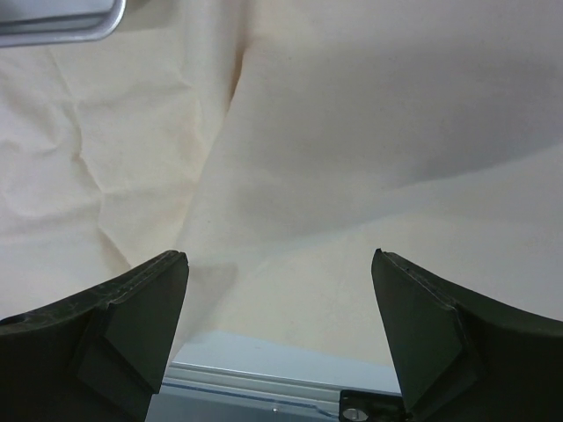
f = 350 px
Tell me how far into the scene point column 425, row 117 sits, measured from the camera. Report lengths in millimeters. Number only.
195

What is the depth value of point column 234, row 239? Report lengths in millimeters. Number only.
281

I need the actual distance from point column 254, row 264 to point column 523, row 180, not the on-screen one. Report lengths in millimeters. Number only.
201

How far from the camera would you say point column 167, row 25 is? Report lengths in millimeters. Number only.
191

what's the real distance point column 537, row 77 to point column 425, row 117
Report lengths in millimeters. Number only.
55

Estimate the distance from the camera to point column 513, row 301. Report lengths in millimeters. Number only.
266

Depth reading at point column 537, row 77? Report lengths in millimeters. Number only.
173

